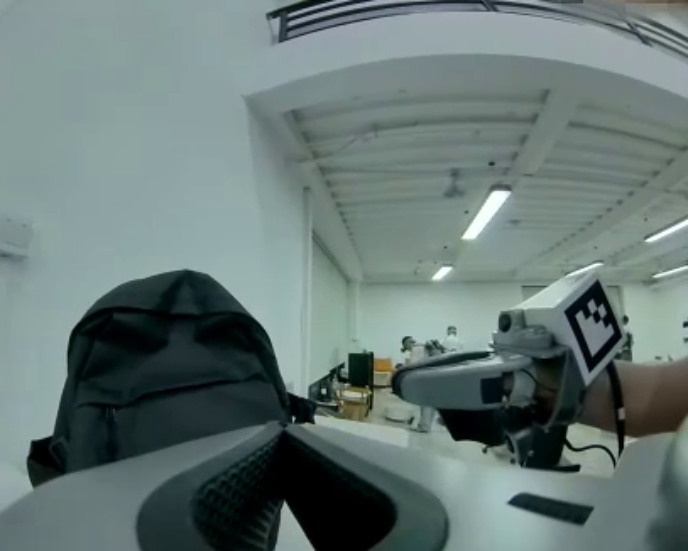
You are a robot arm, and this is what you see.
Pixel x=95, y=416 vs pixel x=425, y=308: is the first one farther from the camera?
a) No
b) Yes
a

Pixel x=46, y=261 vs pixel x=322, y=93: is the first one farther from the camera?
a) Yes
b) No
b

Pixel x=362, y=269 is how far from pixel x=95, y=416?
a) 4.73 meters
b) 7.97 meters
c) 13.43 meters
a

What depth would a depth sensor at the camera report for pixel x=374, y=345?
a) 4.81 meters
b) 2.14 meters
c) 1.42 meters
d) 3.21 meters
a

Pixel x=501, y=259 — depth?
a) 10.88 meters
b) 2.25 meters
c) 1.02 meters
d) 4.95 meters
d

